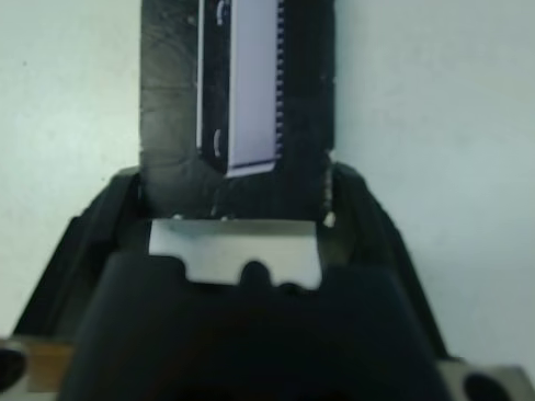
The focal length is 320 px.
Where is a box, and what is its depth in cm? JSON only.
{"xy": [238, 78], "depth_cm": 9.8}
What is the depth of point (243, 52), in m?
0.098
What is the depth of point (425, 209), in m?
0.127
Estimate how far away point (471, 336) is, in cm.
12.7
